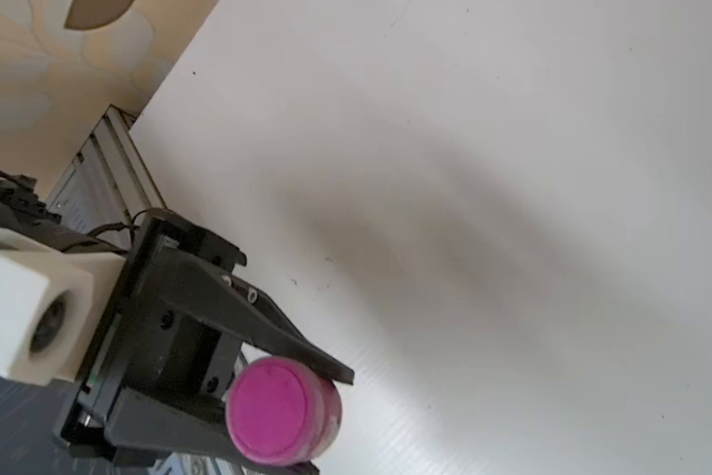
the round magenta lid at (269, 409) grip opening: 0.03 meters
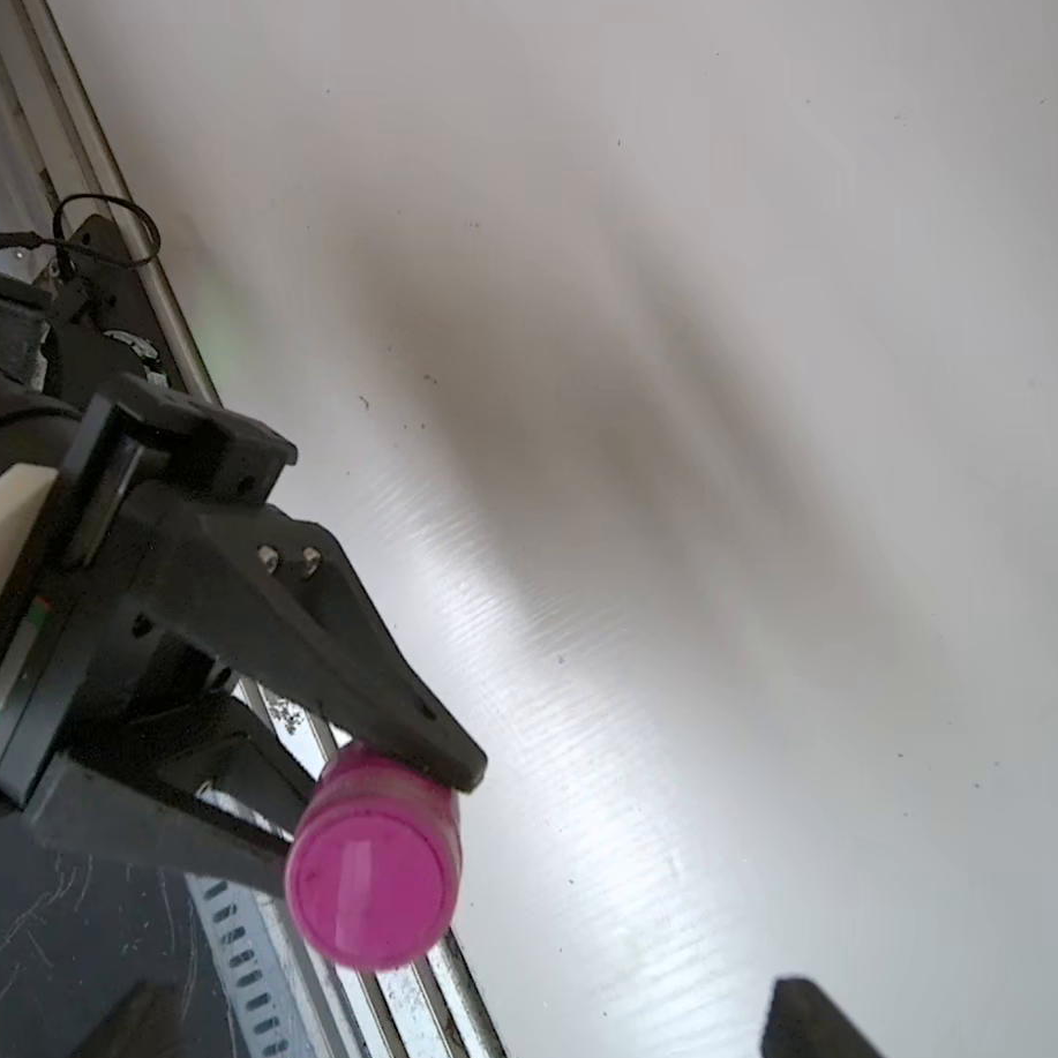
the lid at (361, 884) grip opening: 0.03 meters
